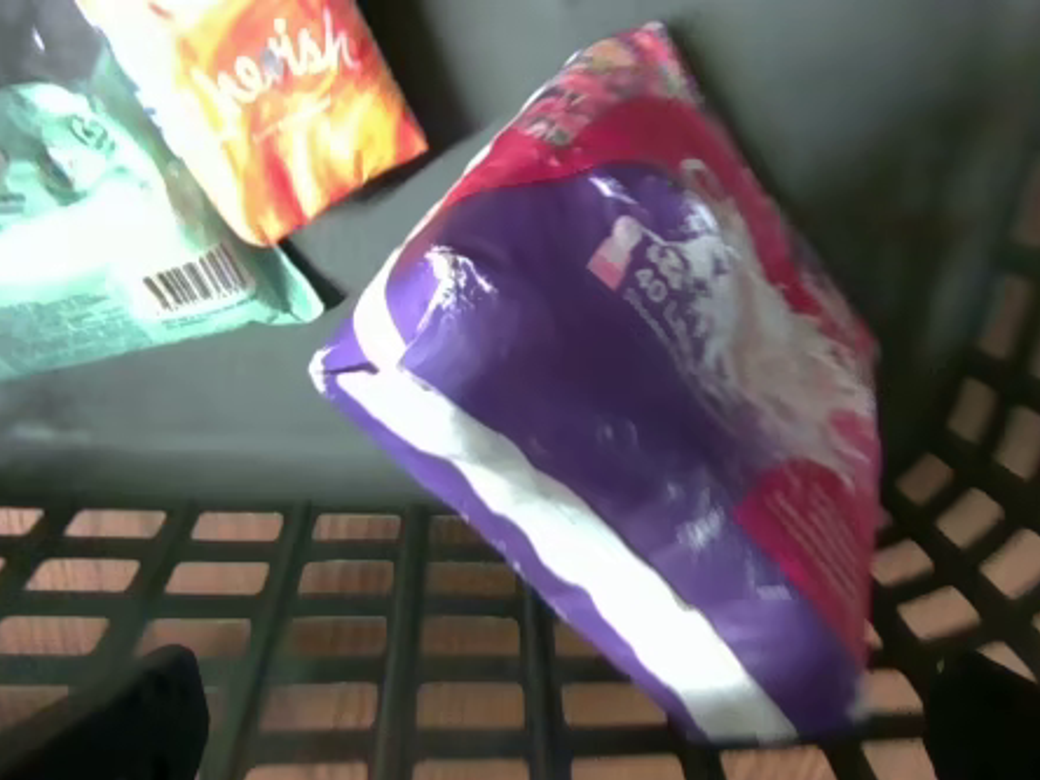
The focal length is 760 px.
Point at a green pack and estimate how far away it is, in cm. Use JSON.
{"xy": [22, 244], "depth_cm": 18.6}
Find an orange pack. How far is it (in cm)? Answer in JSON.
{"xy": [261, 73], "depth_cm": 16.4}
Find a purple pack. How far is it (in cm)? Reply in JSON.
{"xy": [598, 354], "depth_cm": 13.0}
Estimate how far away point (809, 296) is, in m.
0.198
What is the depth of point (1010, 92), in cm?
22.3
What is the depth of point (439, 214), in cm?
13.3
